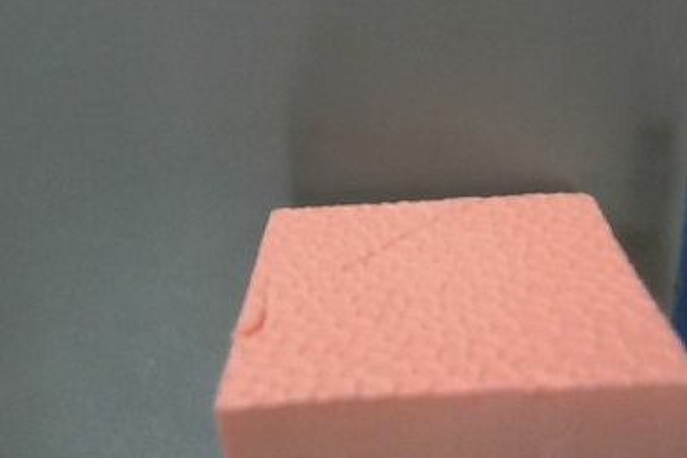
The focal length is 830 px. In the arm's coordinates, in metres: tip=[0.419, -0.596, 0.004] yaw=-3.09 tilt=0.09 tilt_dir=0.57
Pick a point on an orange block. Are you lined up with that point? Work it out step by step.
Orange block: at (462, 385)
Where the gripper would land: (438, 415)
Gap right in the image ≈ 0.004 m
Gap up in the image ≈ 0.036 m
Image right, in the arm's axes = (cos(yaw), sin(yaw)) = (cos(-3.09), sin(-3.09)) = (-0.999, -0.052)
Image up, in the arm's axes = (-sin(yaw), cos(yaw)) = (0.052, -0.999)
Move = gap right × image right + gap up × image up = 0.004 × (-0.999, -0.052) + 0.036 × (0.052, -0.999) = (-0.002, -0.036) m
Target = tip + move = (0.419, -0.596) + (-0.002, -0.036) = (0.417, -0.632) m
Length of the move = √((-0.002)² + (-0.036)²) = 0.036 m
Lined up (within 0.02 m)? 0.036 ≥ 0.02, so no
